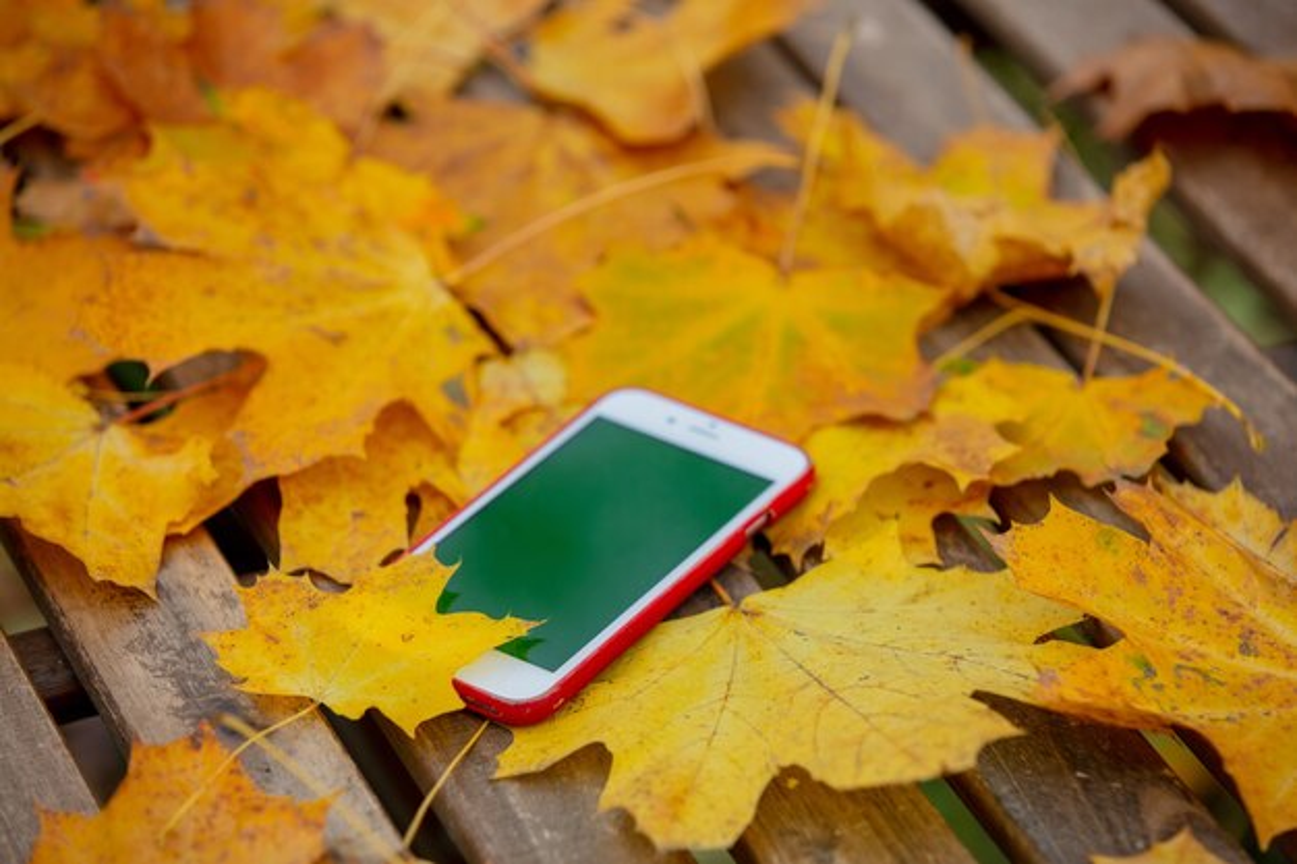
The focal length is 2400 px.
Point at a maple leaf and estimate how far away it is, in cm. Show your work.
Pixel: (804, 693)
Edge pixels: (498, 771), (1070, 614)
Size in the image = sqrt((1070 - 498)**2 + (771 - 614)**2) = 593 px
Physical size ~ 14.8 cm
Distance from the camera = focal length * physical size / size in the image = 2400 * 14.8 / 593 = 59.9 cm
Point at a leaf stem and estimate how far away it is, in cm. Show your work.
Pixel: (593, 204)
Edge pixels: (444, 278), (788, 162)
Size in the image = sqrt((788 - 444)**2 + (278 - 162)**2) = 363 px
Physical size ~ 11.7 cm
Distance from the camera = focal length * physical size / size in the image = 2400 * 11.7 / 363 = 77.4 cm
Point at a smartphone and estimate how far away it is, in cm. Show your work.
Pixel: (606, 539)
Edge pixels: (456, 676), (746, 427)
Size in the image = sqrt((746 - 456)**2 + (676 - 427)**2) = 382 px
Physical size ~ 10.5 cm
Distance from the camera = focal length * physical size / size in the image = 2400 * 10.5 / 382 = 66.0 cm
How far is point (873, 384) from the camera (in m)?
0.698
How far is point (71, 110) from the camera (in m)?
0.800
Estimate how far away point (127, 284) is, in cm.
69.0
